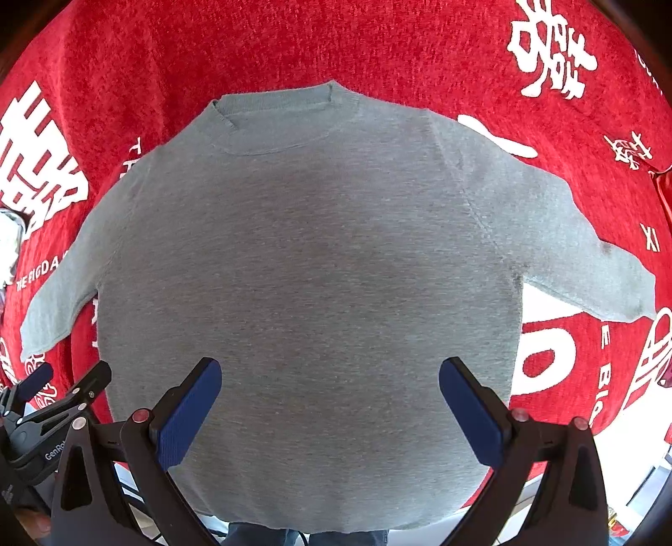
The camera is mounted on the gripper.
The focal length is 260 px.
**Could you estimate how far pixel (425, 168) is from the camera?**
21.3 cm

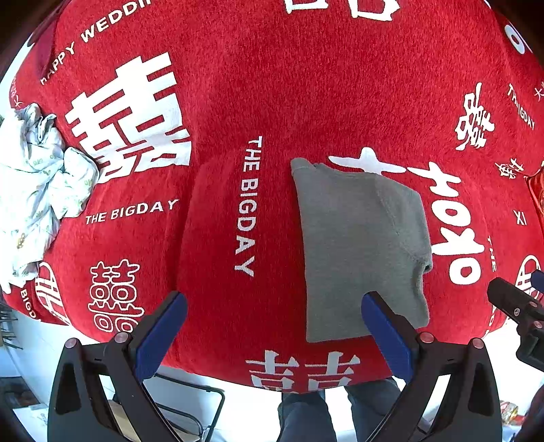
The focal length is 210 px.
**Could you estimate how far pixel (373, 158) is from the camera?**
41.8 cm

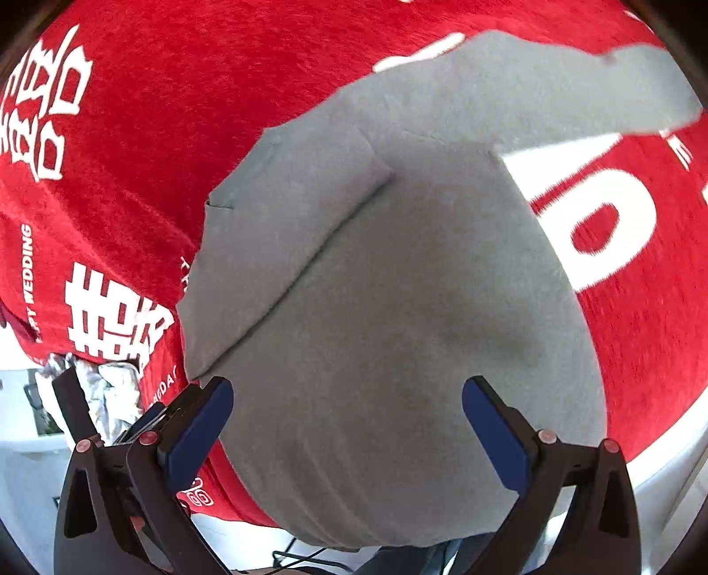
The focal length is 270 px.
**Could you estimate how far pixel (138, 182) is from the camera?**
27.4 cm

